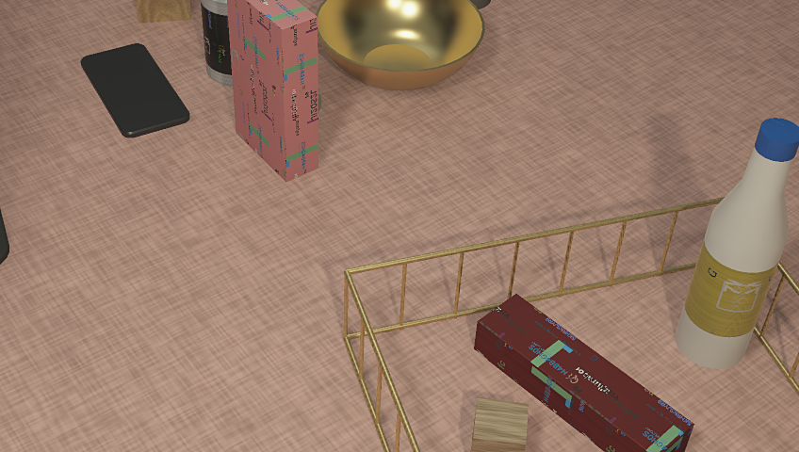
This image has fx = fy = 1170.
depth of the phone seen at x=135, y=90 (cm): 121
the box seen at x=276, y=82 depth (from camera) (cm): 106
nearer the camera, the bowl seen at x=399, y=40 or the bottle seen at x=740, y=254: bottle
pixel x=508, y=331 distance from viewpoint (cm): 95
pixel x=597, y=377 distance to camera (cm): 92
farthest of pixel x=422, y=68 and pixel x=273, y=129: pixel x=422, y=68
